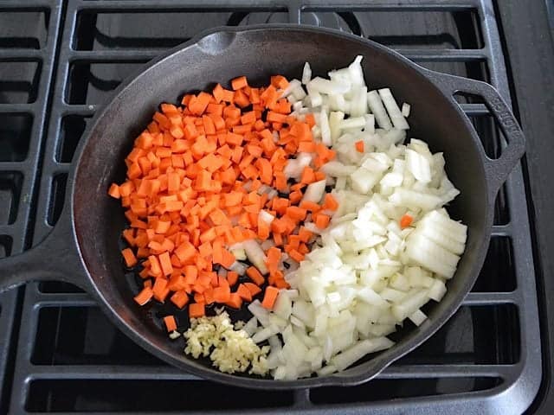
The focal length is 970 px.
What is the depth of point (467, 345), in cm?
68.8
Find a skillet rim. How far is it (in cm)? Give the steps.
Location: (270, 383)
Endpoints: (73, 162), (471, 286)
Size in pixels = √((471 − 73)² + (286 − 162)²) = 417 px
True size ≈ 26.6 cm
Depth = focal length × true size / size in pixels = 970 × 26.6 / 417 = 61.9 cm
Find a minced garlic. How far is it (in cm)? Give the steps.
Location: (225, 345)
Endpoints: (189, 328), (267, 366)
Size in pixels = √((267 − 189)² + (366 − 328)²) = 87 px
True size ≈ 6.0 cm
Depth = focal length × true size / size in pixels = 970 × 6.0 / 87 = 66.9 cm
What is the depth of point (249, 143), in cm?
74.8
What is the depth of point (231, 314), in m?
0.704
